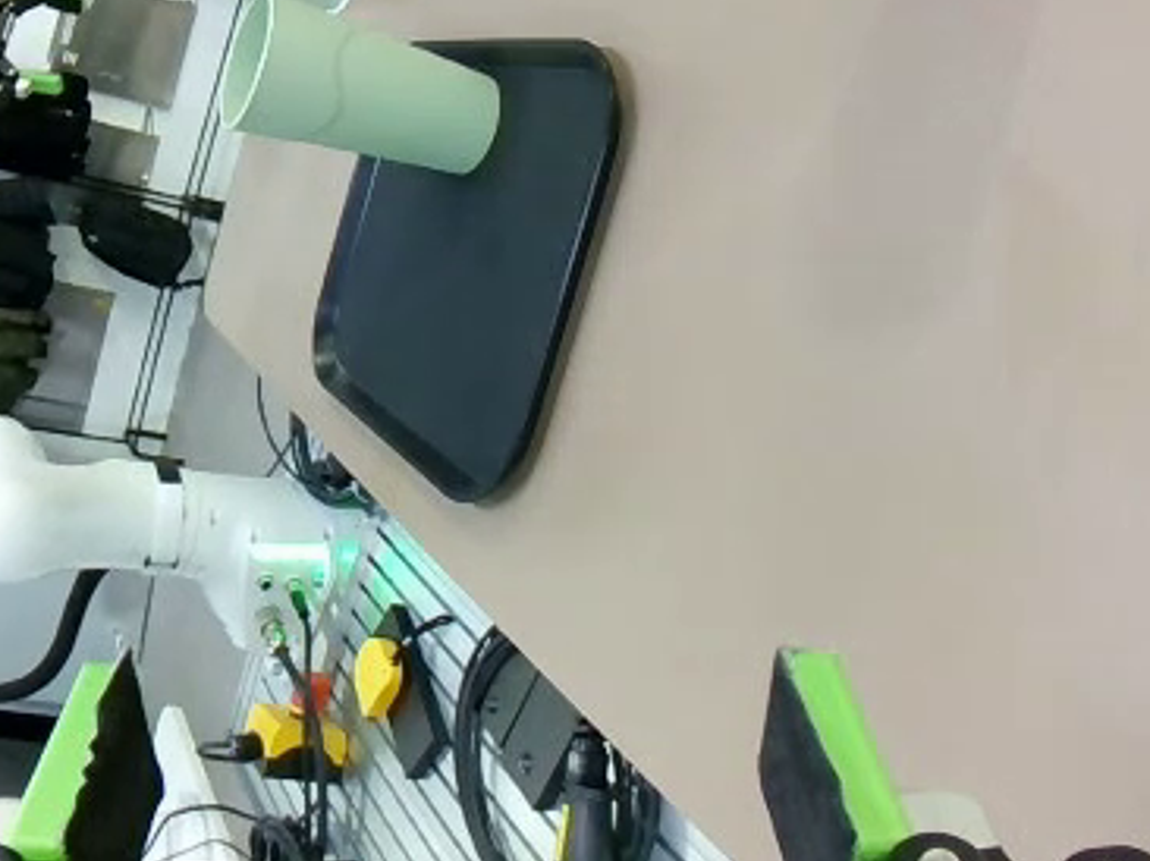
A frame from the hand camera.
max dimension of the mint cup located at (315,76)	0.170 m.
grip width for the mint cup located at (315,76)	0.071 m.
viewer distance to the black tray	0.712 m.
